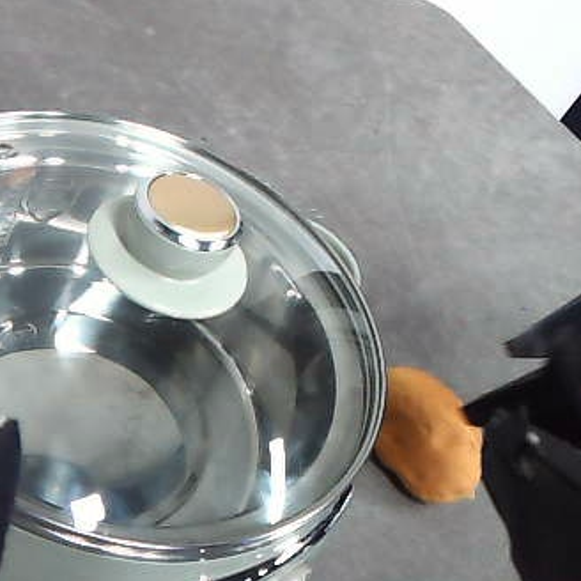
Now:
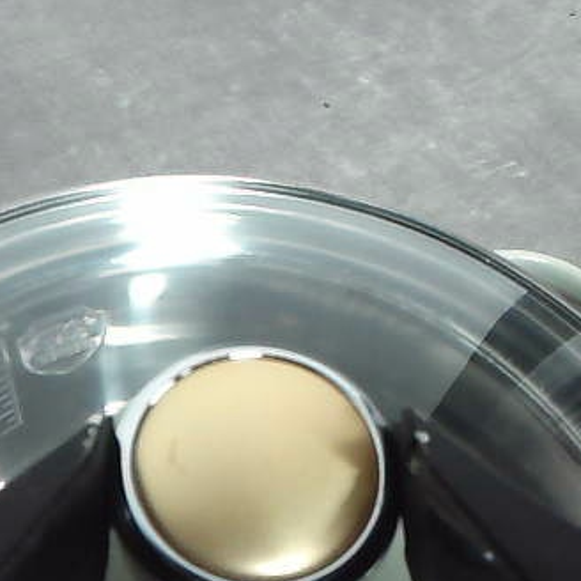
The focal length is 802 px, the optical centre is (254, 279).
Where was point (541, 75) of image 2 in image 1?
[346, 162]
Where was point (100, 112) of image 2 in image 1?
[47, 96]
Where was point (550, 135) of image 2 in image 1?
[342, 199]
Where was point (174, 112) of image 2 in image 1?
[100, 112]
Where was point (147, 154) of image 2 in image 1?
hidden
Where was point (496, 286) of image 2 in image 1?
[290, 224]
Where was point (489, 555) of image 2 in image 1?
on the gripper
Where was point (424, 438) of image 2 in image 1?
on the gripper
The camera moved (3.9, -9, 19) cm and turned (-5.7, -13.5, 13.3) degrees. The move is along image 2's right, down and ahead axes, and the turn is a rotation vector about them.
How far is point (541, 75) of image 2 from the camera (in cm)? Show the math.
Same point in image 1: (346, 162)
Lens distortion: small
Without the rotation = (346, 162) rotated by (5.7, 13.5, -13.3) degrees = (507, 28)
Parallax in y = 28 - 75 = -47 px
Pixels from centre = 28 - 279 = -251 px
Depth = (focal length * move down - pixels from centre * move ahead) / parallax = (802 * (-9) - (-251) * 19) / (-47) = (-7218 - (-4769)) / (-47) = -2449 / (-47) = 52.1 cm
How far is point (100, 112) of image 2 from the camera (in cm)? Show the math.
Same point in image 1: (47, 96)
Lens distortion: small
Without the rotation = (47, 96) rotated by (5.7, 13.5, -13.3) degrees = (191, 50)
Parallax in x = 191 - 100 = 91 px
Pixels from centre = 191 - 254 = -63 px
Depth = (focal length * move right - pixels from centre * move ahead) / parallax = (802 * 3.9 - (-63) * 19) / 91 = (3127.8 - (-1197)) / 91 = 4324.8 / 91 = 47.5 cm
